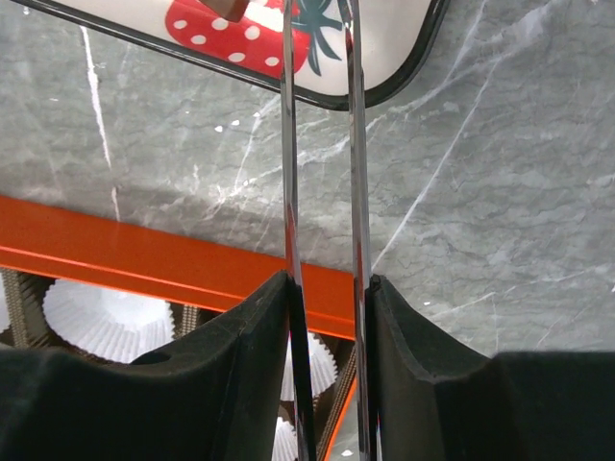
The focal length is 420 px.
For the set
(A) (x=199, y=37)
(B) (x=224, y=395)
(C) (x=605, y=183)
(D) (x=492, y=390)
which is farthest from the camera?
(C) (x=605, y=183)

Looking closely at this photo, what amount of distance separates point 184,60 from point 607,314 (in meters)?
0.319

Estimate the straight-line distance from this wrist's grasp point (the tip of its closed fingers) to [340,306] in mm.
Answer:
107

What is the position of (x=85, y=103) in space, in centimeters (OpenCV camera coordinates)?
(-12.6, -7.3, 24.9)

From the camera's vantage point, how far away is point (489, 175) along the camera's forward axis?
241mm

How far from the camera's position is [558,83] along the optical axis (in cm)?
21.3

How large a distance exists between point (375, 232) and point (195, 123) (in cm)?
12.7

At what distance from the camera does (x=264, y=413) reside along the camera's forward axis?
0.333ft

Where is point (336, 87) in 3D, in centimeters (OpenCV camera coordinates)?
(1.6, -7.4, 21.6)

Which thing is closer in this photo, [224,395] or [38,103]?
[224,395]

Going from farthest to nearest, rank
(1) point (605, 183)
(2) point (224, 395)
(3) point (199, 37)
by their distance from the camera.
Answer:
1. (1) point (605, 183)
2. (3) point (199, 37)
3. (2) point (224, 395)

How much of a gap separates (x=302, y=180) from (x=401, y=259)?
0.279 ft

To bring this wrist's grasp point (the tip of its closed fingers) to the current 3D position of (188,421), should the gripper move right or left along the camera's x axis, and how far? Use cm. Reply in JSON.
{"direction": "left", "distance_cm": 2.3}

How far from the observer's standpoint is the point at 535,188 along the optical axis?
24.2 cm

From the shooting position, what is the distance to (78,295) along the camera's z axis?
0.970 feet

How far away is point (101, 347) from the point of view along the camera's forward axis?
31.2cm

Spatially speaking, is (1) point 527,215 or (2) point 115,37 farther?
(1) point 527,215

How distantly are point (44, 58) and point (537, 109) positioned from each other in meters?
0.273

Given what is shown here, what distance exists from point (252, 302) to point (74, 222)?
20.8cm

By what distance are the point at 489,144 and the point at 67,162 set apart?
0.834ft

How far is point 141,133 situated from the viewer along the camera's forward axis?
254 millimetres

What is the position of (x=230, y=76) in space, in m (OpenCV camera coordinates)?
(-0.039, -0.078, 0.214)

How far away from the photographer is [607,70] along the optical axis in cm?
20.6

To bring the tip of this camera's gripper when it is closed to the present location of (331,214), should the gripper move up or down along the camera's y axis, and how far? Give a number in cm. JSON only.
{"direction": "up", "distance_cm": 2.8}

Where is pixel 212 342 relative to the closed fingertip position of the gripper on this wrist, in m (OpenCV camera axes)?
(-0.027, 0.005, -0.063)

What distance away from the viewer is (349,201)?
0.259 meters

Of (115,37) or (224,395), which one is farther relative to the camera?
(115,37)
